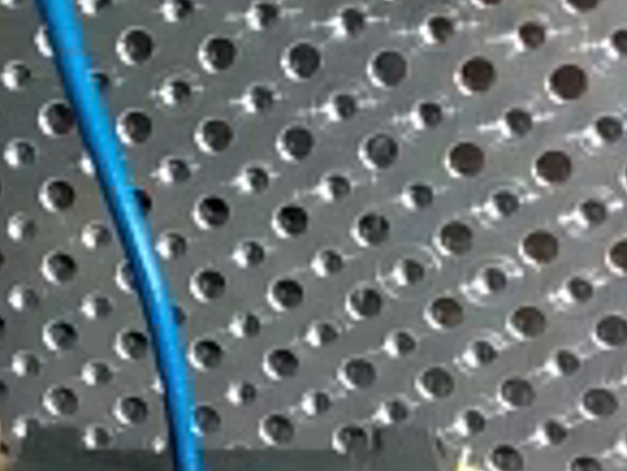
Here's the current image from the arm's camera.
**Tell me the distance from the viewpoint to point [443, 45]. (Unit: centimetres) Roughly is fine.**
about 30 centimetres

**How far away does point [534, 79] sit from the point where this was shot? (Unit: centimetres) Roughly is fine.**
about 30 centimetres

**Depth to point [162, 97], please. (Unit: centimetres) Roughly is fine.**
about 32 centimetres

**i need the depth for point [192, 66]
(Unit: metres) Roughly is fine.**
about 0.31 metres

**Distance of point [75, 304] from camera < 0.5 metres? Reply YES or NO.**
YES

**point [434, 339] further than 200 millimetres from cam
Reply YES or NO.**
YES

